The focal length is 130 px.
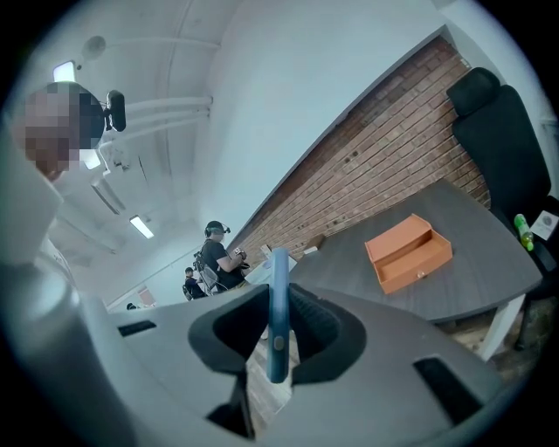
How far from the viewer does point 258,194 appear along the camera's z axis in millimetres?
1378

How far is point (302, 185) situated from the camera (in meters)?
1.138

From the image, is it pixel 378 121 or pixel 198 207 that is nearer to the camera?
pixel 378 121

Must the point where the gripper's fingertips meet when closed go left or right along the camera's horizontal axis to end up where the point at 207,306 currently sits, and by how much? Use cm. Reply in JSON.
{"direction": "left", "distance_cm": 3.4}

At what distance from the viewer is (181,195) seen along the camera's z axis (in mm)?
2742

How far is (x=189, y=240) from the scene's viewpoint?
3.734 m

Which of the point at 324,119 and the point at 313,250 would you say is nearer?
the point at 324,119

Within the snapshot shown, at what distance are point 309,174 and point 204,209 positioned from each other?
2.713 meters

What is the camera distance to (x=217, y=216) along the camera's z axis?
2.467m

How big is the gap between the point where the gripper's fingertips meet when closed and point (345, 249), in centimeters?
78.7

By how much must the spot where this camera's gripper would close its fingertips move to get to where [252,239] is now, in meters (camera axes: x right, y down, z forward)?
(-0.448, 0.267, 2.115)

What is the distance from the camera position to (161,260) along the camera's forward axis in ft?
10.131

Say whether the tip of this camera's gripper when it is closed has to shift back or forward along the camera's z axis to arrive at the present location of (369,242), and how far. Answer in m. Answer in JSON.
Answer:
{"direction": "forward", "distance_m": 0.406}

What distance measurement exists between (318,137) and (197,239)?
4432mm

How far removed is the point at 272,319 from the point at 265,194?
1264 millimetres

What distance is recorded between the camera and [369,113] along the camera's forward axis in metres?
0.581

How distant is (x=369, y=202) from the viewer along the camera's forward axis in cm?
84.0

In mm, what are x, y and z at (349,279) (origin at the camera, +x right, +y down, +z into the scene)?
(305, 255, 505)

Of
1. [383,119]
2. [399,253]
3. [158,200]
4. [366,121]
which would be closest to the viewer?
[399,253]

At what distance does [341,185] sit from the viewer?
0.918m

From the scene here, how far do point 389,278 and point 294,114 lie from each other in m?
1.036

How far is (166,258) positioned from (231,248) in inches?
88.87

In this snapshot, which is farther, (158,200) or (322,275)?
(158,200)

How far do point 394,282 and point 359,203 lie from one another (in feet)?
2.370

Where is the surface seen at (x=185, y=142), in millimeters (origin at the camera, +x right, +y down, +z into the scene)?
(-1554, -1300, 1724)

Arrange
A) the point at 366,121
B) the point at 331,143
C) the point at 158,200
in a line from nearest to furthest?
the point at 366,121
the point at 331,143
the point at 158,200

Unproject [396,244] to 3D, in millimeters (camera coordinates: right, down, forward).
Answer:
(413, 82, 374)
